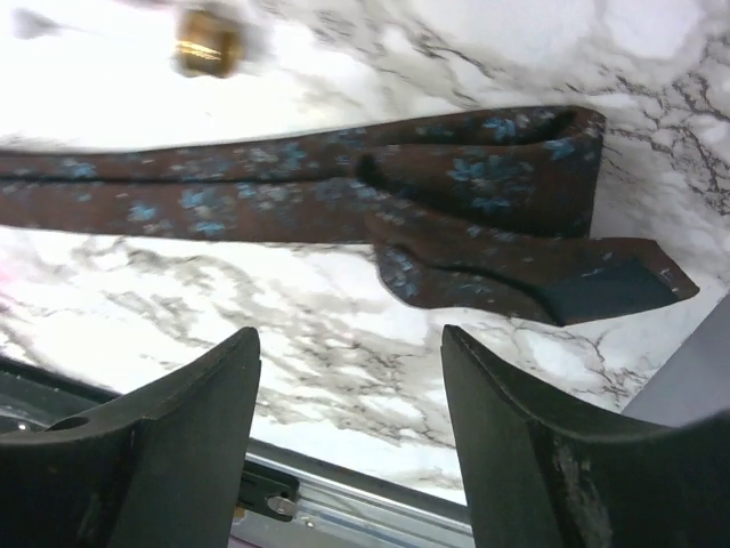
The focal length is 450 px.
The spot at column 321, row 409 lies at roughly 31.5 cm from the camera.
In this image, the depth of the spot at column 40, row 417 is roughly 42.7 cm.
In terms of distance to the camera, between the spot at column 349, row 522 and the spot at column 89, row 332 the larger belongs to the spot at column 349, row 522.
The estimated depth of the spot at column 104, row 305 from the camera is 30.5 cm.
The depth of the spot at column 594, row 298 is 17.4 cm.
Measured from the camera, the spot at column 295, row 17 is 17.3 cm away.
A string stretched from the spot at column 104, row 305 to the spot at column 40, row 417 would measure 21.5 cm.
